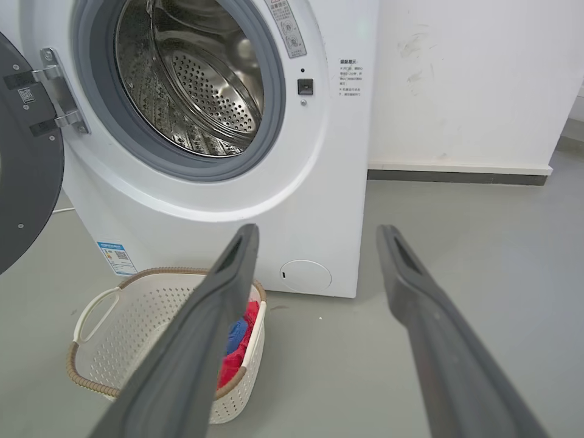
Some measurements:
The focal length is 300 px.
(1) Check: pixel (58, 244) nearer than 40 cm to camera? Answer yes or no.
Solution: No.
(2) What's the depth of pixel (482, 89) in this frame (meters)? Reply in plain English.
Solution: Pixel (482, 89) sits 0.87 m from the camera.
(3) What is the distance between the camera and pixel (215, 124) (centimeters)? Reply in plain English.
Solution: Relative to the camera, pixel (215, 124) sits at a depth of 89 cm.
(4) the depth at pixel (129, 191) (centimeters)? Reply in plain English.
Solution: Relative to the camera, pixel (129, 191) sits at a depth of 61 cm.
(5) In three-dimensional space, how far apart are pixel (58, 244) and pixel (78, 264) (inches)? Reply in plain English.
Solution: Measured point to point, pixel (58, 244) and pixel (78, 264) are 6 in apart.
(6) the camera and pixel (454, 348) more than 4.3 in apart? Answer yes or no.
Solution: No.
